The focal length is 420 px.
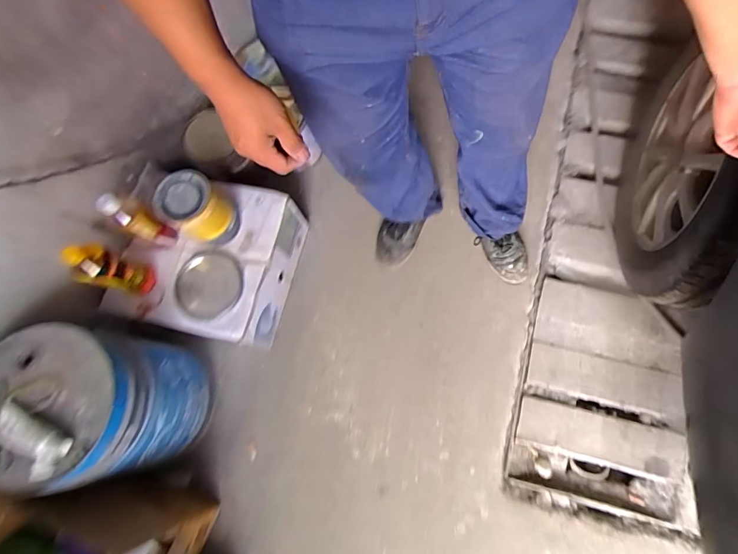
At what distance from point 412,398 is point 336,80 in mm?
724

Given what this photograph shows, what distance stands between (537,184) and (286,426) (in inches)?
34.91

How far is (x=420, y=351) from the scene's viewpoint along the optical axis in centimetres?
102.6

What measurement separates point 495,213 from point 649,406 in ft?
1.893

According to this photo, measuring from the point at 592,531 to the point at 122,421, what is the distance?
37.68 inches

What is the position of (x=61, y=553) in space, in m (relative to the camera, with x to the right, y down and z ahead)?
(-0.585, 0.531, 0.877)

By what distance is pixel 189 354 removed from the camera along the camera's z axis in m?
0.993

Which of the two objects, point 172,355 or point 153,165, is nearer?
point 172,355

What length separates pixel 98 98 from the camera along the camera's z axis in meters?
0.916

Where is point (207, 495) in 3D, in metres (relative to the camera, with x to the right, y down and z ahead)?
(-0.359, 0.495, 0.997)

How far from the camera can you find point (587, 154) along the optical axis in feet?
3.714

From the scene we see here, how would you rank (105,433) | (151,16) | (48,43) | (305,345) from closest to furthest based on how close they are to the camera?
(151,16) < (105,433) < (48,43) < (305,345)

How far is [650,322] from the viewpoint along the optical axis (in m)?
0.961

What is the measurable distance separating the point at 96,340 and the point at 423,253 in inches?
27.96

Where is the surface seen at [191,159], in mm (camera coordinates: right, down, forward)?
(-442, -298, 1120)

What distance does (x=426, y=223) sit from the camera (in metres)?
1.076

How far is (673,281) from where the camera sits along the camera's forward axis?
683 mm

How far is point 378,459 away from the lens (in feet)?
3.187

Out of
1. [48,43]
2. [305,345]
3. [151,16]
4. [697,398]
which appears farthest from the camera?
[305,345]

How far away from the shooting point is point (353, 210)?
1.132 metres

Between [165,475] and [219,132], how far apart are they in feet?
2.827

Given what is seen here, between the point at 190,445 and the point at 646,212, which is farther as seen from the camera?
the point at 190,445

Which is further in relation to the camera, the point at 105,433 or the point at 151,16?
the point at 105,433
